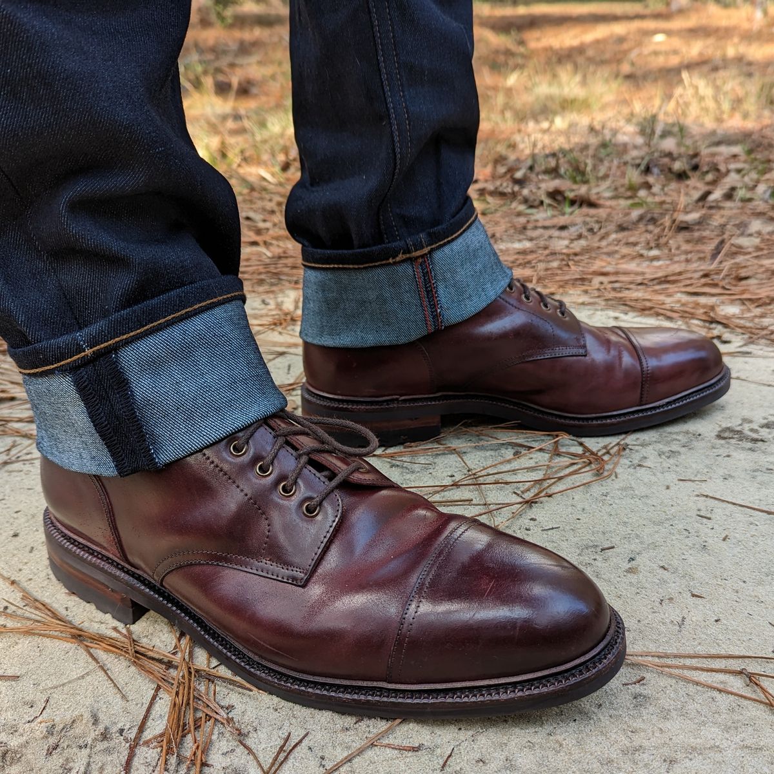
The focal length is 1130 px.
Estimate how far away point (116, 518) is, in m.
0.581
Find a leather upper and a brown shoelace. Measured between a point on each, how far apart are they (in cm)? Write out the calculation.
Leather upper: at (336, 569), depth: about 54.1 cm
Brown shoelace: at (307, 451), depth: about 56.3 cm
Gap in the image plane: about 5.7 cm
Depth gap = 56.3 - 54.1 = 2.2 cm
Total distance = sqrt(gap in the image plane^2 + depth gap^2) = sqrt(5.7^2 + 2.2^2) = 6.1 cm
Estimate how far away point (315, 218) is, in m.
0.723
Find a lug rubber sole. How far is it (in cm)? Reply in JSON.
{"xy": [322, 690], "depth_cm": 53.5}
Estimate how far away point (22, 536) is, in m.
0.684
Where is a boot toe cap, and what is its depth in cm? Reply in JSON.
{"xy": [496, 614], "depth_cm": 51.5}
